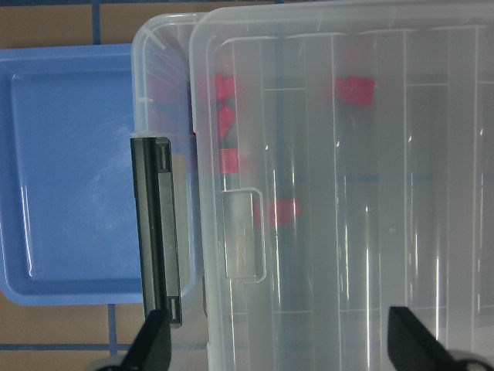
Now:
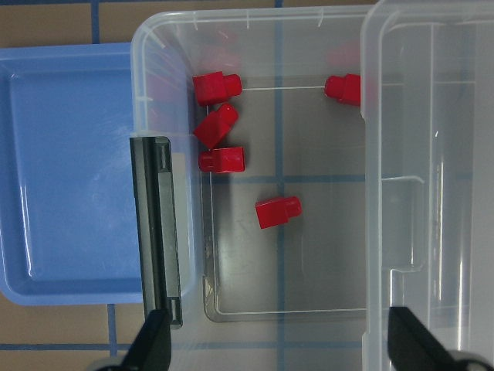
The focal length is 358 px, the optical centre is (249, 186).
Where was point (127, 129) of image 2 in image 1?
[128, 130]
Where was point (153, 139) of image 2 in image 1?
[154, 140]
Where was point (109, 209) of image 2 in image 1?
[109, 209]
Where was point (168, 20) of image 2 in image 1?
[169, 22]
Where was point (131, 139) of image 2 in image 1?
[132, 140]
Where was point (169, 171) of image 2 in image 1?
[169, 171]
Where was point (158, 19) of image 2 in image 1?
[159, 21]
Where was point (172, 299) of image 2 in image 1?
[172, 298]
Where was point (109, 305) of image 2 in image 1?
[109, 305]
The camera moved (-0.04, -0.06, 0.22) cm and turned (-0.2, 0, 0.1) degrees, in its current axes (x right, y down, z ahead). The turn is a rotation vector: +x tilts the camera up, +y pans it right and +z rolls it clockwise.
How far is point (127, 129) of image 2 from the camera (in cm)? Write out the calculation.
Same point in image 1: (128, 130)
Lens distortion: small
With the camera's turn undone = (128, 130) rotated by (0.2, 0, -0.1) degrees = (128, 129)
Parallax in x = 128 - 127 = 1 px, too small to triangulate
Depth ≈ 47.5 cm
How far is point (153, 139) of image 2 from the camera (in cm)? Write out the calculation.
Same point in image 1: (154, 140)
Lens distortion: small
With the camera's turn undone = (154, 140) rotated by (0.2, 0, -0.1) degrees = (154, 139)
Parallax in x = 154 - 153 = 1 px, too small to triangulate
Depth ≈ 30.7 cm
